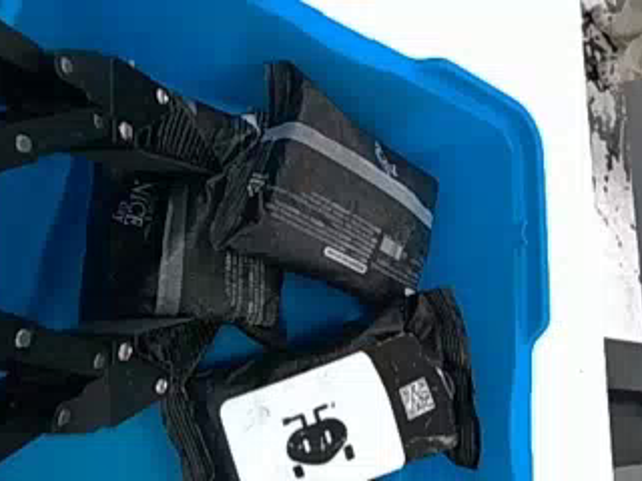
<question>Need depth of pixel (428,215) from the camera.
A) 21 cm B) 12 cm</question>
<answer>A)</answer>
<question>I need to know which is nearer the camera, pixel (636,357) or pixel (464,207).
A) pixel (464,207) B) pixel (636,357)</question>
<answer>A)</answer>
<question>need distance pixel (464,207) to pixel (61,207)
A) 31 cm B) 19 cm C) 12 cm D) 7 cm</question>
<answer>B)</answer>
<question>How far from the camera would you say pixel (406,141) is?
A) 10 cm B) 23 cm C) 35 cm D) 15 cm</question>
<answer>B)</answer>
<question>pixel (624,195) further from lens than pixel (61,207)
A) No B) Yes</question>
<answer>B)</answer>
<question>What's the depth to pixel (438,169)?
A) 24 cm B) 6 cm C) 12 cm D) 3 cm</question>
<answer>A)</answer>
